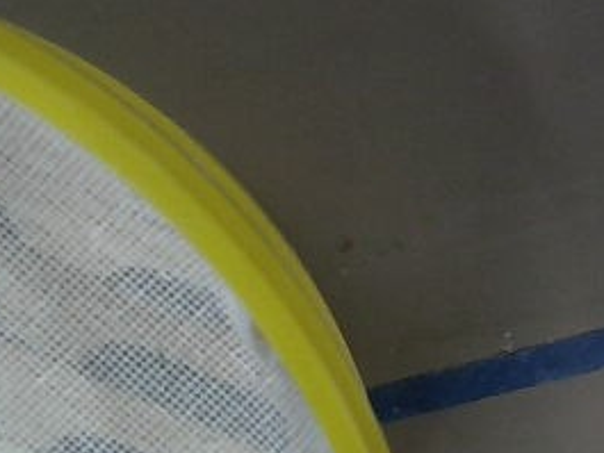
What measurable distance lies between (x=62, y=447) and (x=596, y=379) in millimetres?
140

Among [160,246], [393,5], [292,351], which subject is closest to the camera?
[292,351]

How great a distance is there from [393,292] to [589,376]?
53 millimetres

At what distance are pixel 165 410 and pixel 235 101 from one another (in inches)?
3.99

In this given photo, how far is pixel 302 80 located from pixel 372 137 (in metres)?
0.02

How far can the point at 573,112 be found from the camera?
0.25 metres

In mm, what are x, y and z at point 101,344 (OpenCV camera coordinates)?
(-32, 19, 169)

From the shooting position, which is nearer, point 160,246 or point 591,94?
point 160,246

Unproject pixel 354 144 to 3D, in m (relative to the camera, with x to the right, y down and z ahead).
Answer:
(0.012, -0.019, 0.254)

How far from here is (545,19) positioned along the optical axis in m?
0.25

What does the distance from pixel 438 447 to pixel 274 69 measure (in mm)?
100

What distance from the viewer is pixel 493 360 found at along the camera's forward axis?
258mm

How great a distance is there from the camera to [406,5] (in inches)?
9.86

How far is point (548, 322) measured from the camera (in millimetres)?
257

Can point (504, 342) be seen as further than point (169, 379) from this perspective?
Yes

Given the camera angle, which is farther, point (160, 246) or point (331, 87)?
point (331, 87)

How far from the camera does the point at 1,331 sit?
0.17m

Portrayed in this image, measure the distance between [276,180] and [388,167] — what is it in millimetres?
27

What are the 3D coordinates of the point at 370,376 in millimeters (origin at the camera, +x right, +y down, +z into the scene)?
(17, 37, 260)

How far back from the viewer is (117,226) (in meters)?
0.16

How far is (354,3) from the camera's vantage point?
9.86 inches

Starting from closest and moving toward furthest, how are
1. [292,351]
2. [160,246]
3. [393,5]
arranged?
1. [292,351]
2. [160,246]
3. [393,5]

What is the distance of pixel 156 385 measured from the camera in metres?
0.17
